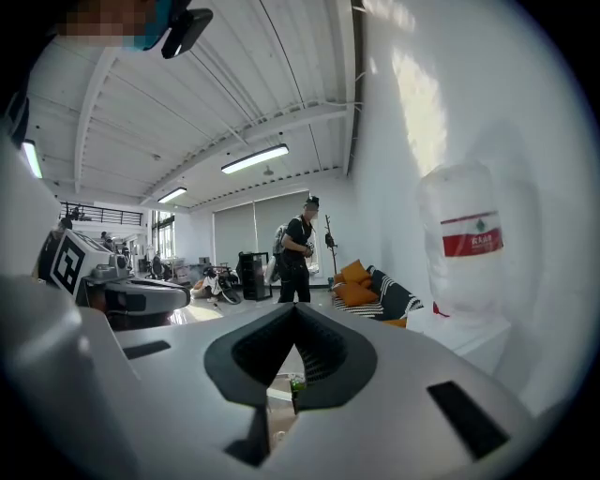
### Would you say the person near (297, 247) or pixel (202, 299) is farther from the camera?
pixel (202, 299)

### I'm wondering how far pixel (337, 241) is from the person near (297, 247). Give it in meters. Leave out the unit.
1.81

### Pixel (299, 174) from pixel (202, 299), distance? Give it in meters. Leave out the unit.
3.91

